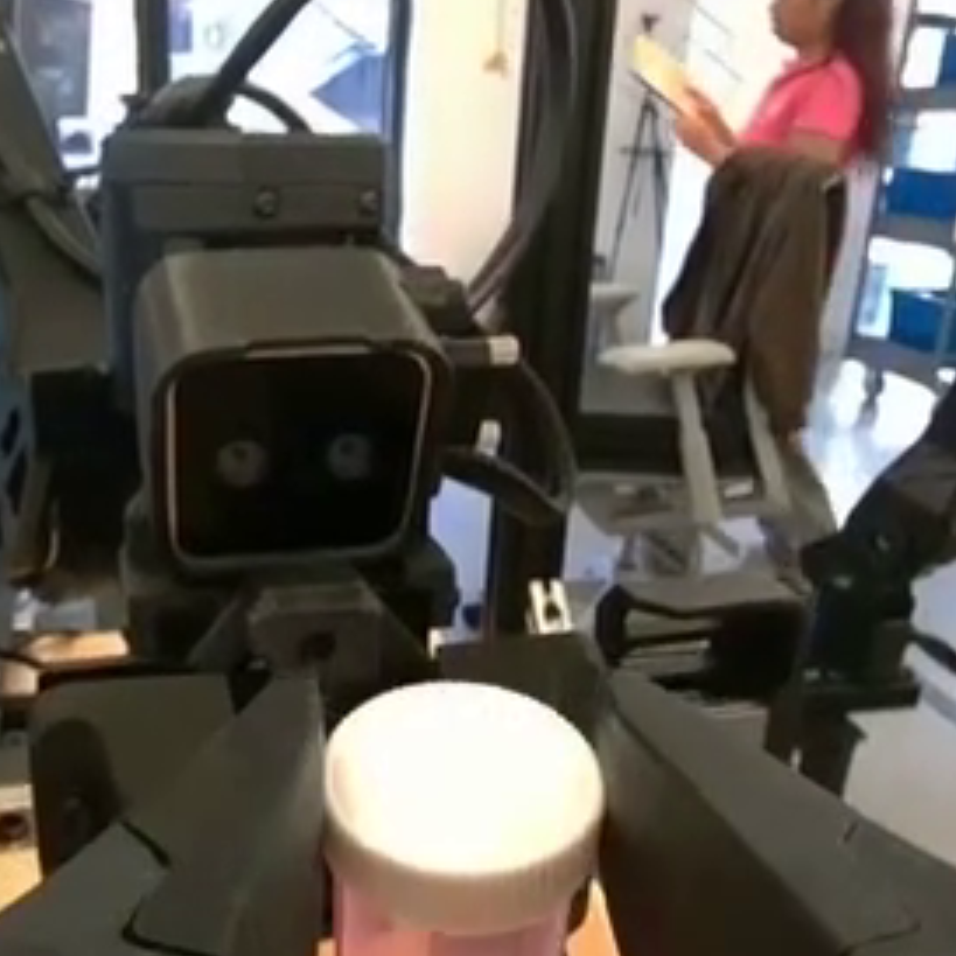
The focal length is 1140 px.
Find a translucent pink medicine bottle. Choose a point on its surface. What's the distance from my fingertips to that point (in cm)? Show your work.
Where the fingertips would meet: pixel (449, 734), depth ≈ 11.0 cm
Translucent pink medicine bottle: pixel (460, 768), depth ≈ 10.1 cm
Forward = object depth - fingertip depth = 10.1 - 11.0 = -0.9 cm
Right of the fingertips ≈ 0.0 cm
Down from the fingertips ≈ 0.2 cm
Straight-line distance = √(forward² + right² + down²) = √((-0.9)² + 0.0² + 0.2²) = 0.9 cm
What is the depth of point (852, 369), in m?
4.727
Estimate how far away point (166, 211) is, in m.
0.232
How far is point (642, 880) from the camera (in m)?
0.090
